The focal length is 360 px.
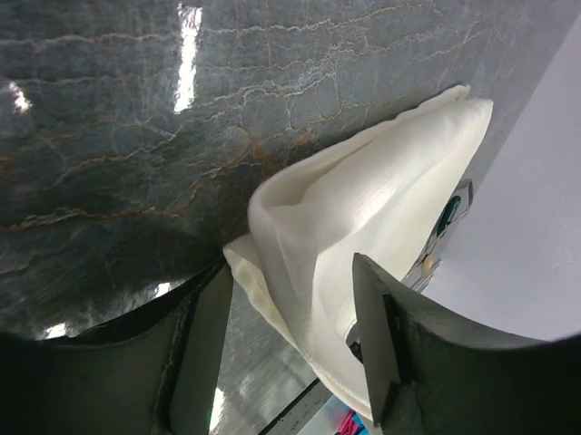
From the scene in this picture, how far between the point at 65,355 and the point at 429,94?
0.800 feet

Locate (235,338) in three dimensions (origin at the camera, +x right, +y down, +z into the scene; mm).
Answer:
(-34, 67, 198)

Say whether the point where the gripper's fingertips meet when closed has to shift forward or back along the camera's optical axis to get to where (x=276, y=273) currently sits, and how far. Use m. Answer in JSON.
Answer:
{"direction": "back", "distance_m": 0.025}

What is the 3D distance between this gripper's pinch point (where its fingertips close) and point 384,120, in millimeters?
104

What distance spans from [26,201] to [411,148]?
162 mm

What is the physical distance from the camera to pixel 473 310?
784 mm

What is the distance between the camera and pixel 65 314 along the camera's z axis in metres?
0.103

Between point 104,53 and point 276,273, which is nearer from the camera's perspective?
point 104,53

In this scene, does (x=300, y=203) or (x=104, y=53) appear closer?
(x=104, y=53)

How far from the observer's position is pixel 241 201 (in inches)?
5.49

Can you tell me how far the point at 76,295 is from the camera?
103 mm

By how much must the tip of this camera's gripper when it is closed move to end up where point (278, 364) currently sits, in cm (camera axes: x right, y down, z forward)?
(-1.2, 9.8, 13.3)

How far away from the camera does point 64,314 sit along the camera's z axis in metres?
0.103

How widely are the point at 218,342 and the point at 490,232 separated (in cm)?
71.8

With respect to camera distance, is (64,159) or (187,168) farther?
(187,168)

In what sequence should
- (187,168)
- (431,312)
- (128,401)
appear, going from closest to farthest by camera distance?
(128,401) → (431,312) → (187,168)

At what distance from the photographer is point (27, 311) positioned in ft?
0.306

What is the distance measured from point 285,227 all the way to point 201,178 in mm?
32

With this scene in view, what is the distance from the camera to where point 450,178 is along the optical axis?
287 mm

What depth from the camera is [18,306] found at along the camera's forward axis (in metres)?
0.091

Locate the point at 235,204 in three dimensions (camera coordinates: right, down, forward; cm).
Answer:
(-2.3, -0.6, 13.7)

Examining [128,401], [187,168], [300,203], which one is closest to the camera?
[128,401]

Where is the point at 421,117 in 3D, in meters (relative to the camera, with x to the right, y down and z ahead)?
(0.074, -0.060, 0.210)

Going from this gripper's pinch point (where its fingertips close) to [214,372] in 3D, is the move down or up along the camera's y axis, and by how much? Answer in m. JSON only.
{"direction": "down", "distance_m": 0.033}

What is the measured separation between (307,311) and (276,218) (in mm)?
38

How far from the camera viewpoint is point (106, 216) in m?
0.097

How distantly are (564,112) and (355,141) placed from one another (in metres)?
0.607
